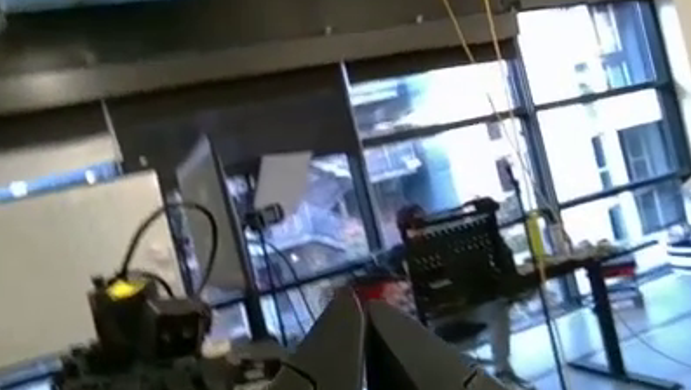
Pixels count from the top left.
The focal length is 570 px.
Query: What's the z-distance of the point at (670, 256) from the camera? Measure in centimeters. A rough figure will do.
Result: Its depth is about 485 cm.
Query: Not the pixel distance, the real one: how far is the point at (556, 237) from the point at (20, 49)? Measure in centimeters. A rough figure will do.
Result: Roughly 335 cm.
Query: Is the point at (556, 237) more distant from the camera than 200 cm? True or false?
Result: true
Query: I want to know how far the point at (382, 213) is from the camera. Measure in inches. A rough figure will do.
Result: Roughly 155 in from the viewpoint.
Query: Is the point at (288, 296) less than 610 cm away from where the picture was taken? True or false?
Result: true
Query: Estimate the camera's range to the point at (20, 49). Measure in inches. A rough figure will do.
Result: That's 124 in.
